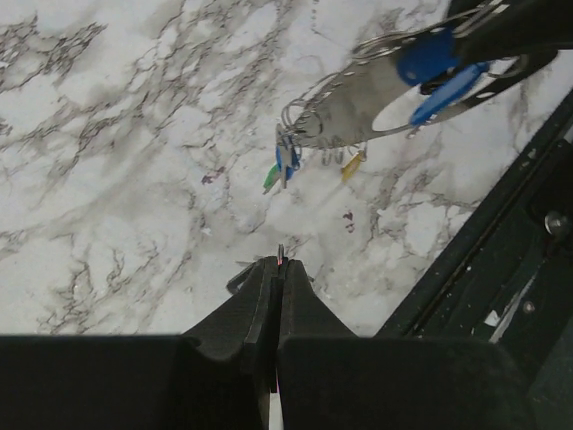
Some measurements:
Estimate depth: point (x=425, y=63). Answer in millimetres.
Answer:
About 144 millimetres
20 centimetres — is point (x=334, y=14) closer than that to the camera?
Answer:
No
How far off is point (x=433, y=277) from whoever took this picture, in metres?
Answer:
About 0.379 metres
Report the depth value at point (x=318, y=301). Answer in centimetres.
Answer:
About 9.9 centimetres
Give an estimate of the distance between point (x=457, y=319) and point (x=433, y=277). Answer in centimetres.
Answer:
About 4.7 centimetres
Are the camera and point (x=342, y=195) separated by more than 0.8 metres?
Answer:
No
